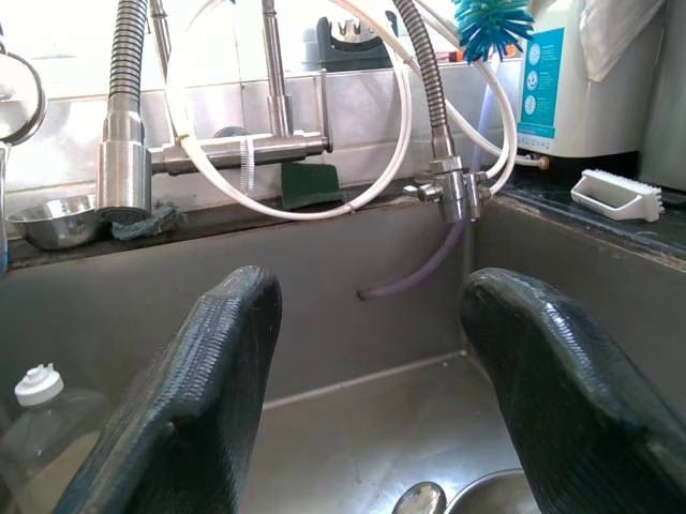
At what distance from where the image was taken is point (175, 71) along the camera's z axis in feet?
1.230

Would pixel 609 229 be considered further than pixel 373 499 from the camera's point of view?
No

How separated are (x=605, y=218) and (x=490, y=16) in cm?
18.2

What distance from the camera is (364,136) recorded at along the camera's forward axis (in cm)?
48.3

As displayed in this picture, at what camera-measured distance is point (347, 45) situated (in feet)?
1.590

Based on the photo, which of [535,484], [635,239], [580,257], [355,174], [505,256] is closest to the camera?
[535,484]

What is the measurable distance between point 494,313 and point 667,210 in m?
0.351

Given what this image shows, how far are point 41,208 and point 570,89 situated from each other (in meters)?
0.505

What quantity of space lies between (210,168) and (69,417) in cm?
22.9

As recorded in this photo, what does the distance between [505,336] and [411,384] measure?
1.510ft

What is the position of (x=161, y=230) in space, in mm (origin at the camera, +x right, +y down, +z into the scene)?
(-171, -22, 405)

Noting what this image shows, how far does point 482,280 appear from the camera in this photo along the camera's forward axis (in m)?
0.094

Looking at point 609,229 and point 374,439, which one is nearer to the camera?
point 609,229

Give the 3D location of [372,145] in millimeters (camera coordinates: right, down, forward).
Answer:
(32, -124, 489)

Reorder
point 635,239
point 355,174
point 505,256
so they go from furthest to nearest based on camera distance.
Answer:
point 355,174 > point 505,256 > point 635,239

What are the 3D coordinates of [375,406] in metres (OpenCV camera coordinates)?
(0.037, 0.174, 0.494)

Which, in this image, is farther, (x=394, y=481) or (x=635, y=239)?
(x=394, y=481)

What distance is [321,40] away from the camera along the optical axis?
48.4 centimetres

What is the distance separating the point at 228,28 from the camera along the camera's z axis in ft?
1.366

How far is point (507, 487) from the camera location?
1.159 ft

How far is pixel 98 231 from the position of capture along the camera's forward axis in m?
0.399

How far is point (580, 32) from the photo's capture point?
0.373 meters

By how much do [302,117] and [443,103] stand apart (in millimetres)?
167
